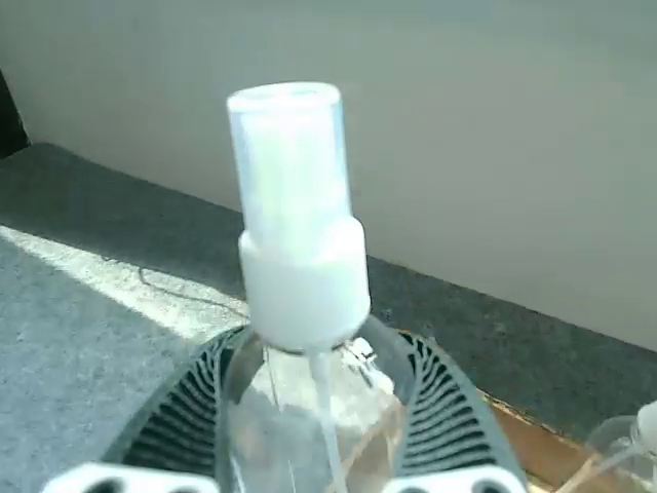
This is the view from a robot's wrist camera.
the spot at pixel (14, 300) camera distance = 38 cm
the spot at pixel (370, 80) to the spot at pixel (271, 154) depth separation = 26 cm
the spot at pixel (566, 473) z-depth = 24 cm
